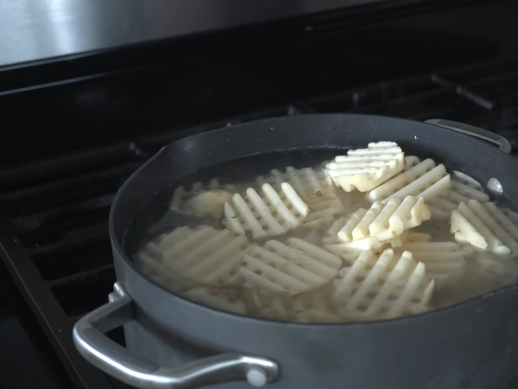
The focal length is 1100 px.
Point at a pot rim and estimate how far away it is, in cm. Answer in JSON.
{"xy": [316, 325], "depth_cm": 53.7}
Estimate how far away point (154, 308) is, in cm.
56.9
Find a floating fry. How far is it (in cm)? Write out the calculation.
Location: (265, 211)
Edges: (225, 217), (308, 206)
Apparent span = √((308 − 225)² + (217 − 206)²) = 84 px
True span ≈ 5.4 cm
Distance from the camera = focal length × true span / apparent span = 1100 × 5.4 / 84 = 70.7 cm
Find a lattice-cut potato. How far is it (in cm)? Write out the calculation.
Location: (195, 255)
Edges: (136, 258), (255, 244)
Apparent span = √((255 − 136)² + (258 − 244)²) = 120 px
True span ≈ 7.3 cm
Distance from the camera = focal length × true span / apparent span = 1100 × 7.3 / 120 = 66.9 cm
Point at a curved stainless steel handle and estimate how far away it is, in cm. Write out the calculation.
Location: (151, 370)
Edges: (73, 331), (271, 382)
Apparent span = √((271 − 73)² + (382 − 331)²) = 204 px
True span ≈ 10.2 cm
Distance from the camera = focal length × true span / apparent span = 1100 × 10.2 / 204 = 55.0 cm
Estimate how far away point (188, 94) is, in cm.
94.0
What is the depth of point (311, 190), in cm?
74.5
